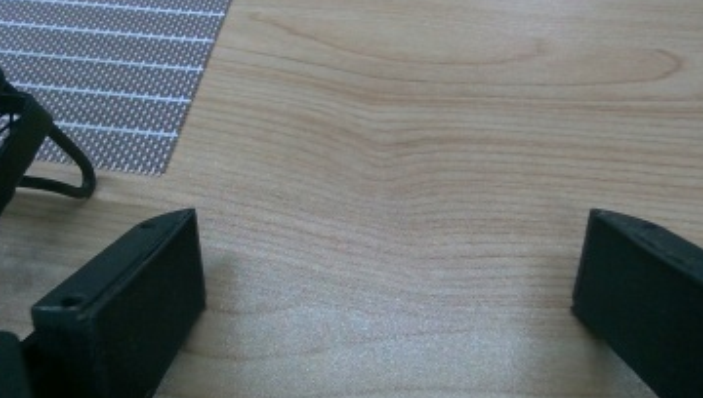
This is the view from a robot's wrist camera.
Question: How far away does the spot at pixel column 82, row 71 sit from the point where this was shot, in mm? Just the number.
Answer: 132

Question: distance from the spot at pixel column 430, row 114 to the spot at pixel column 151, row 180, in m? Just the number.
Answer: 0.081

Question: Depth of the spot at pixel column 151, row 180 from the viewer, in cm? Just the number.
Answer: 11.5

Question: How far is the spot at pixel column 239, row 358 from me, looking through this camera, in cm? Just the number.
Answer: 9.4

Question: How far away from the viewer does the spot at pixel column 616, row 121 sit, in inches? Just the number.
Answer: 4.9

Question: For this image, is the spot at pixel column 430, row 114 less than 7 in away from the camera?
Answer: yes

